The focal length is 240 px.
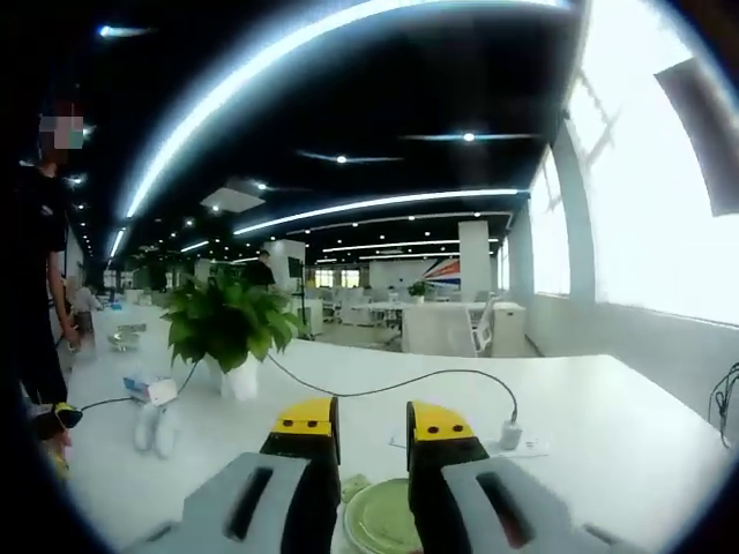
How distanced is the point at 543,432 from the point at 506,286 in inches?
207.28

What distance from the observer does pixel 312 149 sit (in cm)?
272.4

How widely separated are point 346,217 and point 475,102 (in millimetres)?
3469

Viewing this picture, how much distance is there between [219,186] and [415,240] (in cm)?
380.1

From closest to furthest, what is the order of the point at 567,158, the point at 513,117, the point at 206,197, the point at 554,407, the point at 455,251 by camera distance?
1. the point at 554,407
2. the point at 567,158
3. the point at 513,117
4. the point at 206,197
5. the point at 455,251

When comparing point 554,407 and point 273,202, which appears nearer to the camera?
point 554,407

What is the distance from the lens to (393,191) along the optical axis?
13.164 feet

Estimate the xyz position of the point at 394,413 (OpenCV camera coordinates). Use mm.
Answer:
(22, 295, 506)

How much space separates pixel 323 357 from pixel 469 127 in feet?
9.07

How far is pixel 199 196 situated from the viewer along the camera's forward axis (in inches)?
125.20

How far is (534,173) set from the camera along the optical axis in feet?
9.74

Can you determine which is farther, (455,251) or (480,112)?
(455,251)

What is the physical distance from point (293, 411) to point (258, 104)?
9.164ft

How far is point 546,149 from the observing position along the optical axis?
2.21 meters

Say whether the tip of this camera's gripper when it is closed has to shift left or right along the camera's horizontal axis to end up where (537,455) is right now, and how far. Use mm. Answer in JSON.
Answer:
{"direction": "right", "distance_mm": 251}

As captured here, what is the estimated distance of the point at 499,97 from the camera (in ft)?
5.54

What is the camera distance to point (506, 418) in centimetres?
43.1

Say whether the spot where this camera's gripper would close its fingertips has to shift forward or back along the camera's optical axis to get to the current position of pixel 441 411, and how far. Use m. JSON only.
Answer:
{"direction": "back", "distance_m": 0.037}

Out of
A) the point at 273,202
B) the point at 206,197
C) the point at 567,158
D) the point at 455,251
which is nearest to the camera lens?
the point at 567,158

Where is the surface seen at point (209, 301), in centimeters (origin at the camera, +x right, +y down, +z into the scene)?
(-37.5, 3.5, 42.5)

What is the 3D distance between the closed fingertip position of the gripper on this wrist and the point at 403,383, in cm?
60.8

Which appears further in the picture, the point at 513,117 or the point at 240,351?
the point at 513,117

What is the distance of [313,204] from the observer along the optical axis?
4.33 metres

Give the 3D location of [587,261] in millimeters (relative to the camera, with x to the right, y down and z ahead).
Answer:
(1753, -209, 1573)

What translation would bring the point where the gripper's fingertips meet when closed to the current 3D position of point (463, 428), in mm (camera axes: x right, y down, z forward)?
(18, -2, -51)

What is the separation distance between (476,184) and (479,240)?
1.53 m

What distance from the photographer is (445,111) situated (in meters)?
2.05
